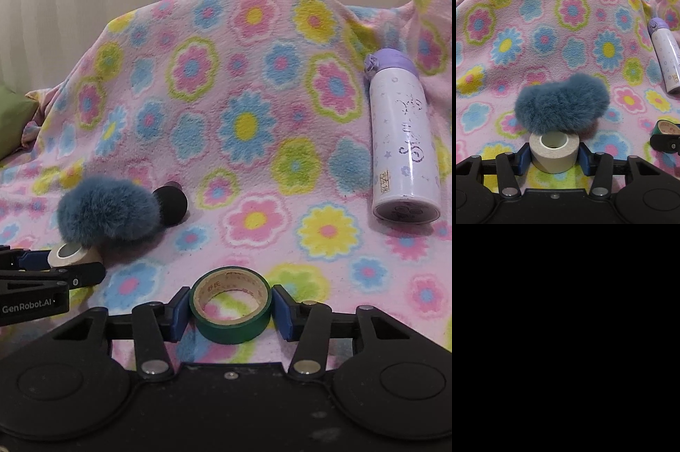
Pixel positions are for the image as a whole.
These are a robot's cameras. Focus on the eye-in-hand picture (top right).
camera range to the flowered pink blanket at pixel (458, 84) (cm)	22
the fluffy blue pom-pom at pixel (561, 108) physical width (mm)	52
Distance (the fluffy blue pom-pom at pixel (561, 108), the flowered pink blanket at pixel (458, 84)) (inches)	8
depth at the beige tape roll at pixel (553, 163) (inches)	5
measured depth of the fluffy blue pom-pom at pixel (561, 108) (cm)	13
